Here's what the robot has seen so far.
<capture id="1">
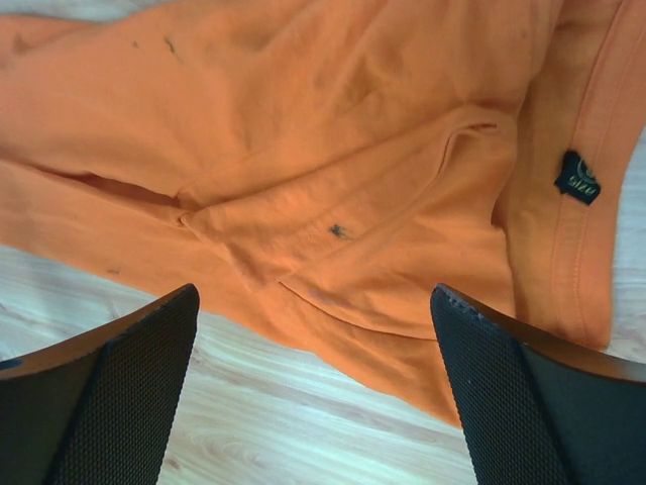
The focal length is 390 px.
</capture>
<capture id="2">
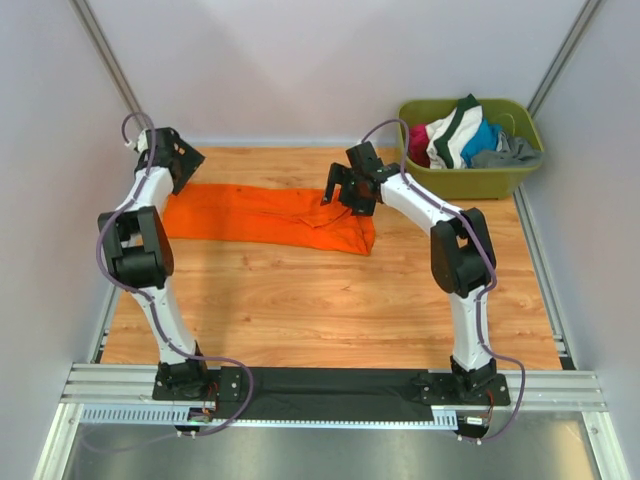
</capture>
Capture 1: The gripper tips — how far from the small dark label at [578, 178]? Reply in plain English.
From the end effector fingertips to the small dark label at [578, 178] it is 4.5 in.

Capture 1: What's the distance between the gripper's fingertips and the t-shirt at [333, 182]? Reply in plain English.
The Euclidean distance from the gripper fingertips to the t-shirt at [333, 182] is 2.7 in.

